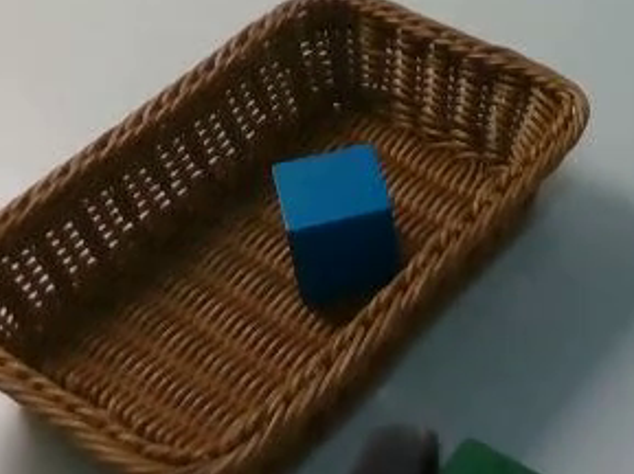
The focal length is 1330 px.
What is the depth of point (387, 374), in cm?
63.2
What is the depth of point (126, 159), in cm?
66.5
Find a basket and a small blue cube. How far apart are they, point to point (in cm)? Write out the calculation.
Basket: pixel (123, 301), depth ≈ 66.0 cm
Small blue cube: pixel (332, 194), depth ≈ 62.9 cm
Difference in the image plane ≈ 11.8 cm
Depth difference = 66.0 − 62.9 = 3.1 cm
Total distance = √(difference in the image plane² + depth difference²) = √(11.8² + 3.1²) = 12.2 cm
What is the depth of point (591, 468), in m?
0.589
